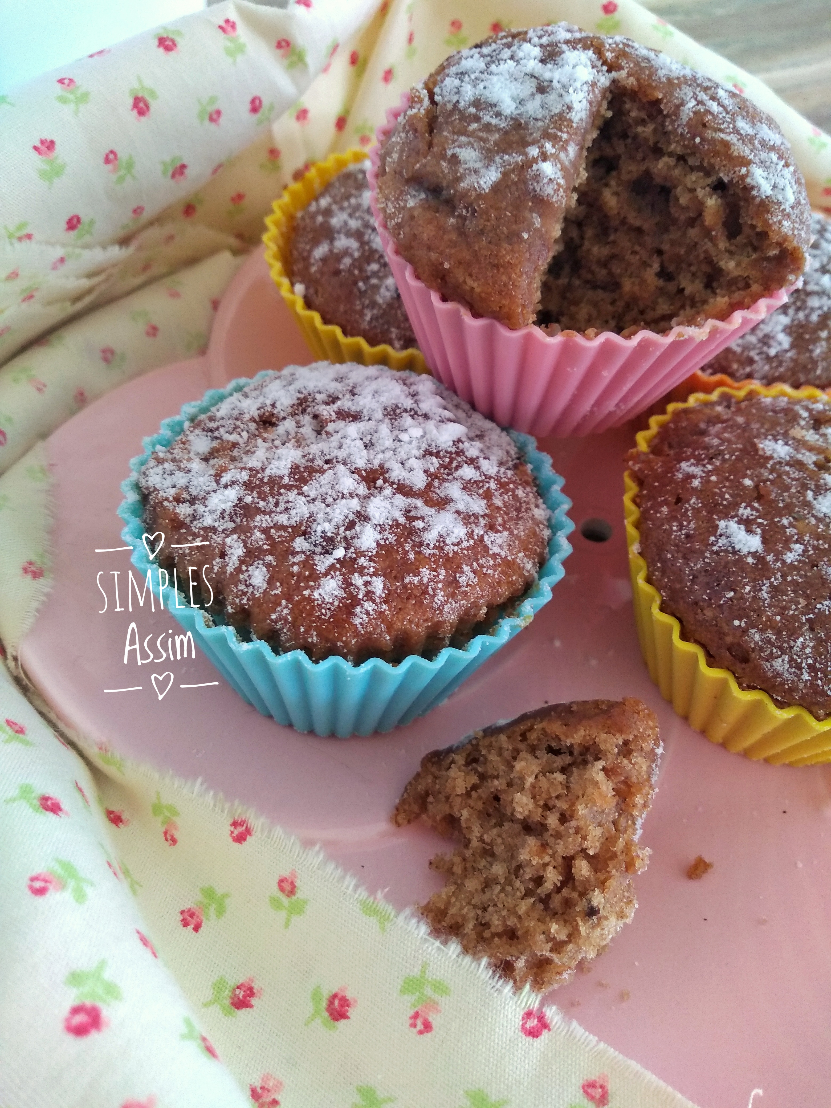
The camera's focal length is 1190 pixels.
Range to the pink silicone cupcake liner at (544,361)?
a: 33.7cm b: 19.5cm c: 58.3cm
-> b: 19.5cm
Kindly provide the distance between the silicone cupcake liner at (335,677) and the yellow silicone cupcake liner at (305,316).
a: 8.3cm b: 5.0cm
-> a: 8.3cm
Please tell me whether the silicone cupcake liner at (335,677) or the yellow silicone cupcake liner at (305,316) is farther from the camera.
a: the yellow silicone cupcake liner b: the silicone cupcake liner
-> a: the yellow silicone cupcake liner
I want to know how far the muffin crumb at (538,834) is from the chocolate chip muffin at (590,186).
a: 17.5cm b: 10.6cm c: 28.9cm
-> b: 10.6cm
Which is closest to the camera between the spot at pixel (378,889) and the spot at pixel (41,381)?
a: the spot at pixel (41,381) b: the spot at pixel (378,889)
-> b: the spot at pixel (378,889)
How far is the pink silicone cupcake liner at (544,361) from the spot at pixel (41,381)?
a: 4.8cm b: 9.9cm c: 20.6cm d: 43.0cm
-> b: 9.9cm
